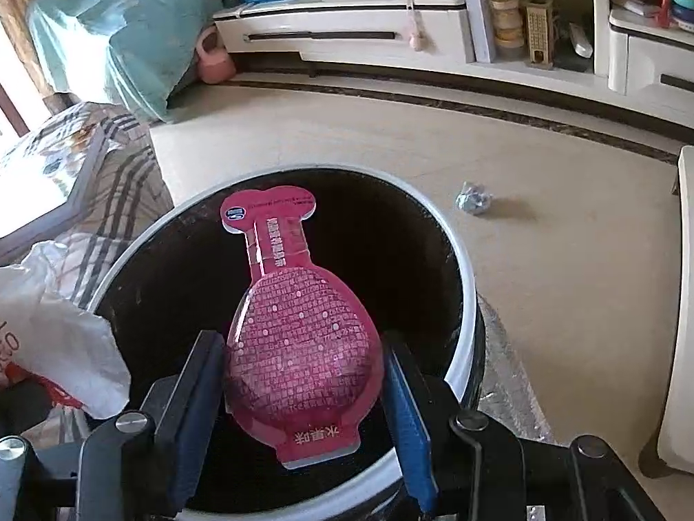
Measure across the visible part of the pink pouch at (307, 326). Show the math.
Physical span ≈ 4.1 cm
Opposite edges: (229, 329), (374, 324)
Apparent span = √((374 − 229)² + (329 − 324)²) = 145 px
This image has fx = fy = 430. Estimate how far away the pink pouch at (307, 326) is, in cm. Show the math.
Distance = focal length × physical span / apparent span = 430 × 4.1 / 145 = 12.2 cm
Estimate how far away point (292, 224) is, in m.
0.154
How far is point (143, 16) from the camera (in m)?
1.567
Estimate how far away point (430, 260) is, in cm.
20.4
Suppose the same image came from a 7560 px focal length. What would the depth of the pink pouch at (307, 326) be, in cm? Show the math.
Distance = focal length × physical span / apparent span = 7560 × 4.1 / 145 = 213.8 cm
